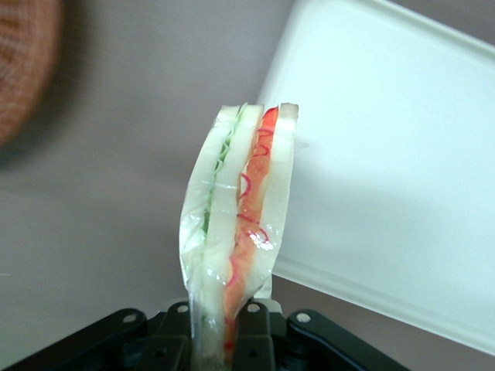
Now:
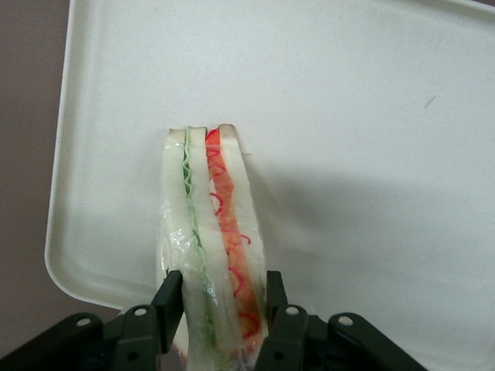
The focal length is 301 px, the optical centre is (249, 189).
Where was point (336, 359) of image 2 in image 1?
on the gripper
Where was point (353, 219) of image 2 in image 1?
[453, 227]
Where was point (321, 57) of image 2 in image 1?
[458, 109]
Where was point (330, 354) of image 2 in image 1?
on the gripper
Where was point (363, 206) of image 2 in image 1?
[462, 219]
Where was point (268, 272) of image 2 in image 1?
on the gripper
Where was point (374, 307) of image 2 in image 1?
[453, 293]
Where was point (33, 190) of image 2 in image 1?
hidden
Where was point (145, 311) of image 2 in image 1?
on the gripper
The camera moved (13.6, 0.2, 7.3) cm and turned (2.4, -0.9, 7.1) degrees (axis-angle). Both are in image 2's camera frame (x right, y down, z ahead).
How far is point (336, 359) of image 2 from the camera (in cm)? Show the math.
Same point in image 1: it moves with the camera, so can't triangulate
Depth by eye ≈ 10.2 cm
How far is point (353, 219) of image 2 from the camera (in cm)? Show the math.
Same point in image 1: (453, 227)
Lens distortion: small
Corrected for the turn = (453, 227) rotated by (-2.4, 0.9, -7.1) degrees = (465, 214)
Shift in x = 465 - 353 = 112 px
Pixels from centre = 465 - 249 = 216 px
Depth = (focal length · move right - pixels from centre · move ahead) / shift = (301 · 13.6 - 216 · 7.3) / 112 = (4093.6 - 1576.8) / 112 = 2516.8 / 112 = 22.5 cm
